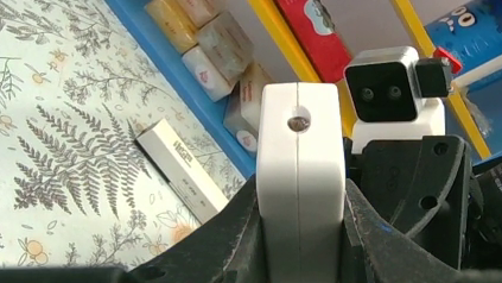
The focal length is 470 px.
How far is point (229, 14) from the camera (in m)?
0.632
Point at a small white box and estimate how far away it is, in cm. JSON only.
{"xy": [160, 143], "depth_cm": 42.0}
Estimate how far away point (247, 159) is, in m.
0.591
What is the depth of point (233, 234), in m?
0.095
